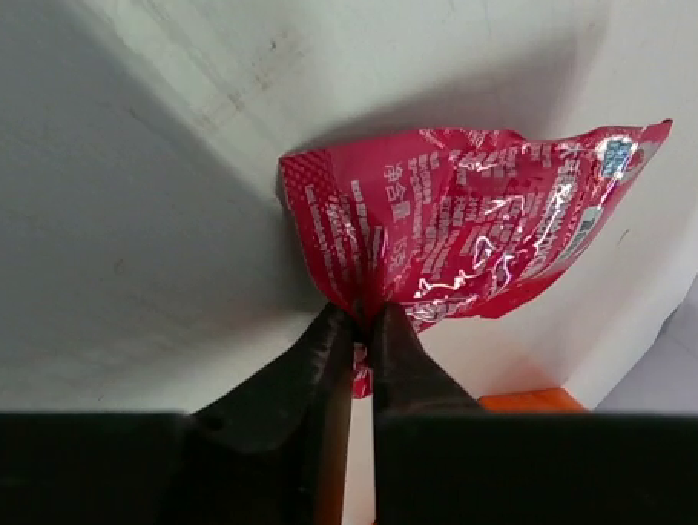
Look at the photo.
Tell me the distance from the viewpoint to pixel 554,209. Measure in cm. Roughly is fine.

16

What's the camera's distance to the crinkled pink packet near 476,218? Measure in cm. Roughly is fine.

15

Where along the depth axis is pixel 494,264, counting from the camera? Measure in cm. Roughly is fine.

16

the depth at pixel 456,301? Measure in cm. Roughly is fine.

16

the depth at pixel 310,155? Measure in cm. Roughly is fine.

11

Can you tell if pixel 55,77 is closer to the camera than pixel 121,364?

yes

